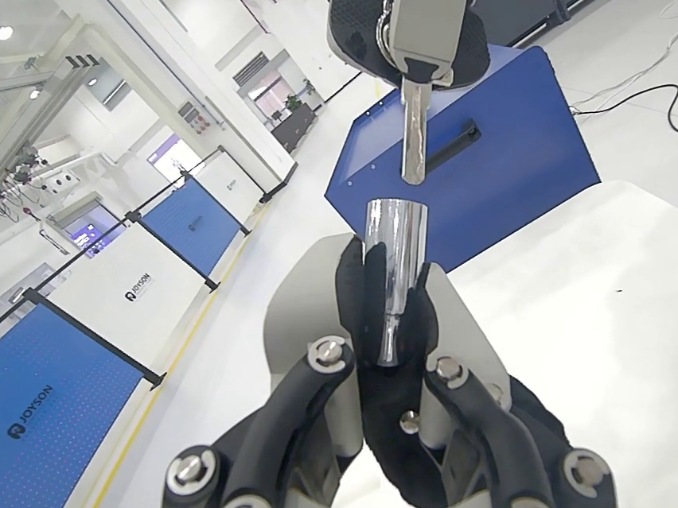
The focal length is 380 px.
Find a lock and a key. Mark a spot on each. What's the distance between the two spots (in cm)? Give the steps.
Lock: at (394, 246), depth ≈ 11.8 cm
Key: at (411, 124), depth ≈ 13.0 cm
Difference across the image ≈ 4.3 cm
Depth difference = 13.0 - 11.8 = 1.2 cm
Total distance = √(difference across the image² + depth difference²) = √(4.3² + 1.2²) = 4.5 cm
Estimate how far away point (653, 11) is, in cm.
247.9
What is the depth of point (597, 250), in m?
0.48
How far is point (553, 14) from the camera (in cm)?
351.5
